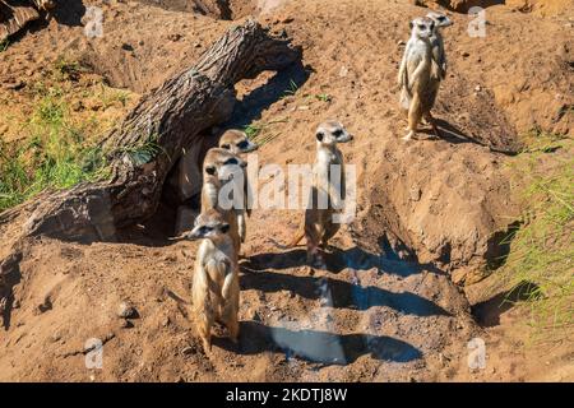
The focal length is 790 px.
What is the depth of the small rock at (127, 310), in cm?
440.6
